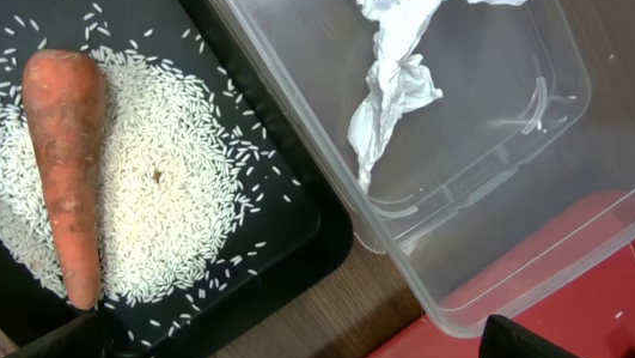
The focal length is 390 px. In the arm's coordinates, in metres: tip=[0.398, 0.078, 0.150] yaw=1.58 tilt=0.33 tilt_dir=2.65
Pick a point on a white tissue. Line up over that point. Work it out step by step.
White tissue: pixel (400, 4)
Going straight down, the gripper lands at: (255, 209)
Error right in the image: about 0.075 m
Error up in the image: about 0.116 m
Image right, in the arm's axes = (cos(yaw), sin(yaw)) = (cos(1.58), sin(1.58)) = (-0.009, 1.000)
Image up, in the arm's axes = (-sin(yaw), cos(yaw)) = (-1.000, -0.009)
Move = error right * image right + error up * image up = 0.075 * (-0.009, 1.000) + 0.116 * (-1.000, -0.009) = (-0.117, 0.074) m
New position = tip + move = (0.398, 0.078) + (-0.117, 0.074) = (0.281, 0.152) m
Length of the move = sqrt((-0.117)^2 + 0.074^2) = 0.138 m
Lined up to begin with (within 0.02 m)? 0.138 >= 0.02, so no
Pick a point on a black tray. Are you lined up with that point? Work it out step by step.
Black tray: pixel (307, 226)
Going straight down, the gripper lands at: (255, 209)
Error right in the image: about 0.035 m
Error up in the image: about -0.012 m
Image right, in the arm's axes = (cos(yaw), sin(yaw)) = (cos(1.58), sin(1.58)) = (-0.009, 1.000)
Image up, in the arm's axes = (-sin(yaw), cos(yaw)) = (-1.000, -0.009)
Move = error right * image right + error up * image up = 0.035 * (-0.009, 1.000) + (-0.012) * (-1.000, -0.009) = (0.012, 0.035) m
New position = tip + move = (0.398, 0.078) + (0.012, 0.035) = (0.410, 0.113) m
Length of the move = sqrt(0.012^2 + 0.035^2) = 0.037 m
Lined up (within 0.02 m)? 0.037 >= 0.02, so no
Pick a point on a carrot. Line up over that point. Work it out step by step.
Carrot: pixel (62, 82)
Going straight down, the gripper lands at: (255, 209)
Error right in the image: about -0.093 m
Error up in the image: about 0.072 m
Image right, in the arm's axes = (cos(yaw), sin(yaw)) = (cos(1.58), sin(1.58)) = (-0.009, 1.000)
Image up, in the arm's axes = (-sin(yaw), cos(yaw)) = (-1.000, -0.009)
Move = error right * image right + error up * image up = -0.093 * (-0.009, 1.000) + 0.072 * (-1.000, -0.009) = (-0.071, -0.094) m
New position = tip + move = (0.398, 0.078) + (-0.071, -0.094) = (0.327, -0.016) m
Length of the move = sqrt((-0.071)^2 + (-0.094)^2) = 0.118 m
Lined up to begin with (within 0.02 m)? 0.118 >= 0.02, so no
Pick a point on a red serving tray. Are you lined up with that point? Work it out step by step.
Red serving tray: pixel (608, 317)
Going straight down, the gripper lands at: (255, 209)
Error right in the image: about 0.282 m
Error up in the image: about -0.097 m
Image right, in the arm's axes = (cos(yaw), sin(yaw)) = (cos(1.58), sin(1.58)) = (-0.009, 1.000)
Image up, in the arm's axes = (-sin(yaw), cos(yaw)) = (-1.000, -0.009)
Move = error right * image right + error up * image up = 0.282 * (-0.009, 1.000) + (-0.097) * (-1.000, -0.009) = (0.094, 0.283) m
New position = tip + move = (0.398, 0.078) + (0.094, 0.283) = (0.492, 0.361) m
Length of the move = sqrt(0.094^2 + 0.283^2) = 0.298 m
Lined up (within 0.02 m)? 0.298 >= 0.02, so no
